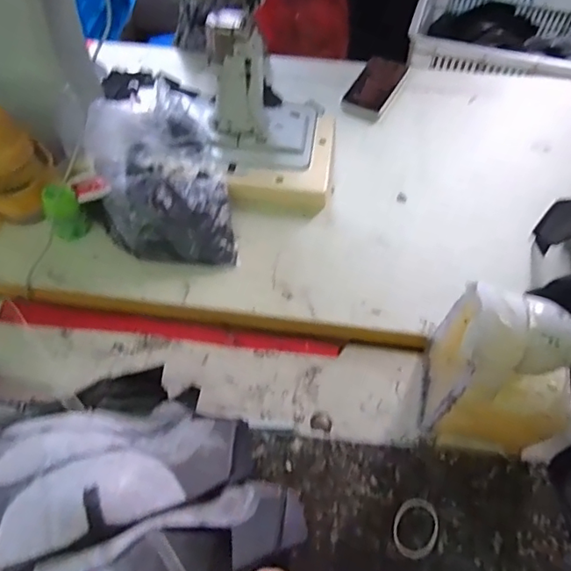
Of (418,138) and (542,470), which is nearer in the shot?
(542,470)

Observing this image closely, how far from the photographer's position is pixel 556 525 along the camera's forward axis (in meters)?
0.555

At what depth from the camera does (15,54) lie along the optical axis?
69.6 centimetres

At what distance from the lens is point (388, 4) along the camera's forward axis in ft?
3.509

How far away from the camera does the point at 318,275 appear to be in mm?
707

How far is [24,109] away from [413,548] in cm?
72.8

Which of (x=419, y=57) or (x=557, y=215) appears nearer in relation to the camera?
(x=557, y=215)

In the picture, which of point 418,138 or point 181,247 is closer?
point 181,247

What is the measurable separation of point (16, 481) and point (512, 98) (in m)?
0.896

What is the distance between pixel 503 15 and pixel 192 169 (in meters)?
0.954

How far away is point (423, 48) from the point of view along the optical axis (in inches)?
40.49

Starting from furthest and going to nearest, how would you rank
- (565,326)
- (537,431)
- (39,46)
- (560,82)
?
(560,82) > (39,46) > (537,431) > (565,326)

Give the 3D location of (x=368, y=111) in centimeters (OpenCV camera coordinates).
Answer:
(13.7, -28.8, 86.5)

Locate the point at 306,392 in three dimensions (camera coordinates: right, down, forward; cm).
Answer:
(2.4, 12.5, 64.7)

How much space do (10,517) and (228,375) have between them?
0.276m

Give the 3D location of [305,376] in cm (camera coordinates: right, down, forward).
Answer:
(2.4, 10.9, 65.6)

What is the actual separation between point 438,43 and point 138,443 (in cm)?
92.4

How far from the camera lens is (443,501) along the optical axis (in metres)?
0.567

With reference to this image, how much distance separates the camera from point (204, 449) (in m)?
0.539

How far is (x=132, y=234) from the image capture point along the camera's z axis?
0.684 m

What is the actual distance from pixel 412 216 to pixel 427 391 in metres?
0.255

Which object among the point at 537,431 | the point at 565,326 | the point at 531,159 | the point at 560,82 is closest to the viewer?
the point at 565,326

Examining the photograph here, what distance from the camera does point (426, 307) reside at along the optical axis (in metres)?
0.685
